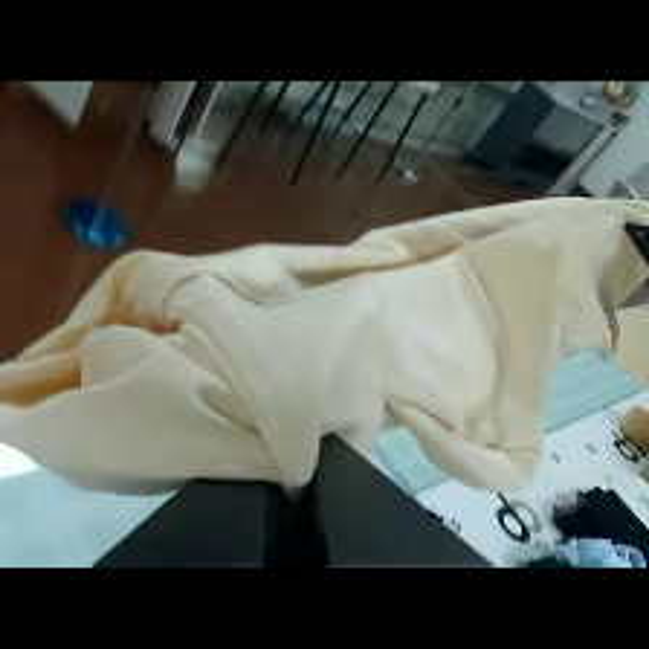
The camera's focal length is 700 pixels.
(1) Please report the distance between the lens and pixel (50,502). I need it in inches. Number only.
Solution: 28
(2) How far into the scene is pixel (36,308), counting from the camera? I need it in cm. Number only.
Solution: 172
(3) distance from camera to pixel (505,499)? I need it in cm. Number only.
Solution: 110
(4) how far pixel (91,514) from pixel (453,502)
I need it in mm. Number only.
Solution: 545
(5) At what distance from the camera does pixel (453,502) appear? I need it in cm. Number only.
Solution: 104
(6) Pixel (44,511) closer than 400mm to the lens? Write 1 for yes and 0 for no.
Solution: 0
